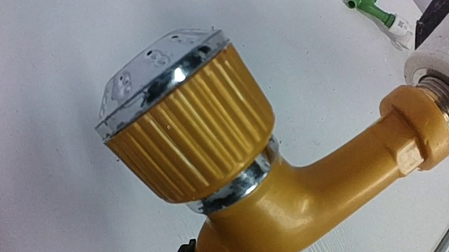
Input: Determine the 3D coordinates of the ribbed knob in the camera frame, defined as x right, y up, z backward, and express them in inches.
Output: -0.2, -0.1, -2.1
